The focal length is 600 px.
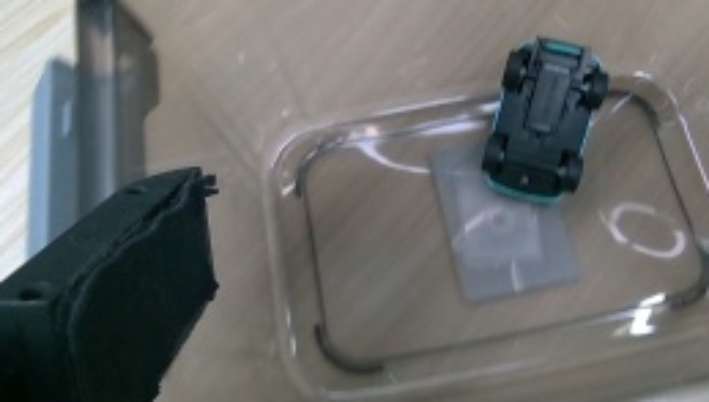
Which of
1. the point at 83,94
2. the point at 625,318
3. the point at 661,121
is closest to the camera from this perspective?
the point at 83,94

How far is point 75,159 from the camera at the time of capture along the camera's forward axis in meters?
0.164

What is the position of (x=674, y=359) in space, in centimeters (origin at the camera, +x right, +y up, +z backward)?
(13.2, -6.6, -23.6)

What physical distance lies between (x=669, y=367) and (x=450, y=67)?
16.6 centimetres

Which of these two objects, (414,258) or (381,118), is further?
(381,118)

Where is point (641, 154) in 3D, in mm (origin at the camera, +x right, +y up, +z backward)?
(134, 21, -263)

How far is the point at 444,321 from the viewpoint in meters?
0.249

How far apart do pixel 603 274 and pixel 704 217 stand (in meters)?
0.055

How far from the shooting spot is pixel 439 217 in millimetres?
263

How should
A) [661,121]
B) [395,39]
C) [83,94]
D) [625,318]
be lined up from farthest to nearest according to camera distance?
1. [395,39]
2. [661,121]
3. [625,318]
4. [83,94]

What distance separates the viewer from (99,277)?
72 millimetres

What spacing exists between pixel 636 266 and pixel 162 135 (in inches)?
7.70

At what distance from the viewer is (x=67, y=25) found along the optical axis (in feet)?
1.047

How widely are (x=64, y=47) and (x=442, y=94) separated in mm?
194

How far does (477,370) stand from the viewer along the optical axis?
24.3 centimetres

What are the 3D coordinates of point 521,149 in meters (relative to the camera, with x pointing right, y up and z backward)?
(0.071, 0.022, -0.245)

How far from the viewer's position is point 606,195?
258 millimetres

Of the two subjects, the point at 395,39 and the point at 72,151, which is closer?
the point at 72,151

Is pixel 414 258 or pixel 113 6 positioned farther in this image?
pixel 414 258

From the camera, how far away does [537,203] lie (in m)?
0.257

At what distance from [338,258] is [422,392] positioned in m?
0.066

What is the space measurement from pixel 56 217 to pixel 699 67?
280 millimetres

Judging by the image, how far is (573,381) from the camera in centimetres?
23.8
